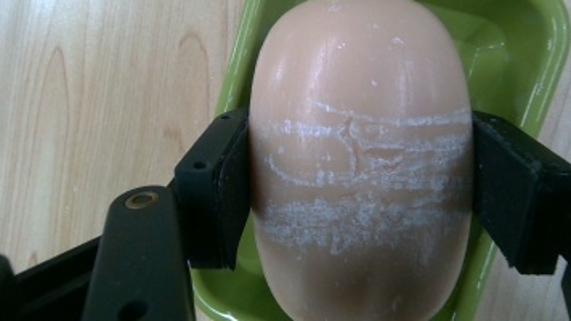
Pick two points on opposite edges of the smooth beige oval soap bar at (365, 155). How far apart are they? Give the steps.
True span: about 4.8 cm
Opposite edges: (251, 155), (470, 155)
Apparent span = 470 - 251 = 219 px
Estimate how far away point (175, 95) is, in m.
0.146
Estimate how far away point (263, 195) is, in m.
0.075
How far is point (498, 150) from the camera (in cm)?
7.2
